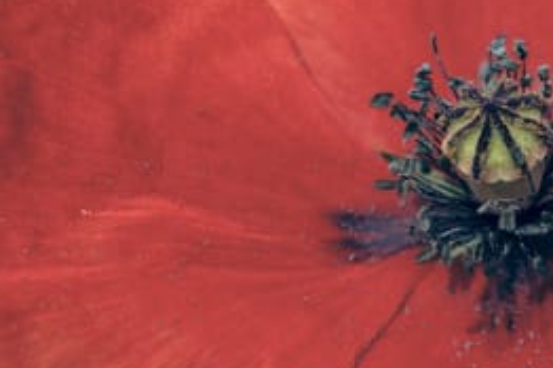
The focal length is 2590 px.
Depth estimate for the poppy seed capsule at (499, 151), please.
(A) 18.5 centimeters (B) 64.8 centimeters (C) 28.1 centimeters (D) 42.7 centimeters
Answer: A
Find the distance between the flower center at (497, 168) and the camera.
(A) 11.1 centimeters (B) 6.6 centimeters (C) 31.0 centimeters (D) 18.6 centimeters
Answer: D
